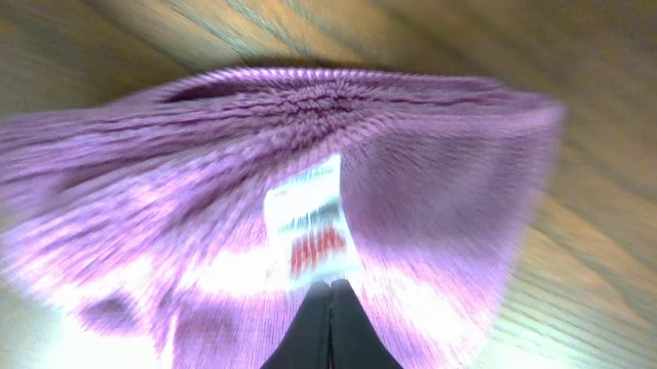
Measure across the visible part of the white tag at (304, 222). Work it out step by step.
Real span ≈ 3.1 cm
Opposite edges: (268, 230), (344, 215)
Span in the image = √((344 − 268)² + (230 − 215)²) = 77 px
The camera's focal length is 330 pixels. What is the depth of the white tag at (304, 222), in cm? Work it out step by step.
Depth = focal length × real span / span in the image = 330 × 3.1 / 77 = 13.3 cm
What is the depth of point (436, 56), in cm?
11.9
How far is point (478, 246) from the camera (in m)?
0.148
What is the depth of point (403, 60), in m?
0.119
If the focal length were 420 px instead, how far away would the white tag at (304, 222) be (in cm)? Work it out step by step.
Depth = focal length × real span / span in the image = 420 × 3.1 / 77 = 16.9 cm
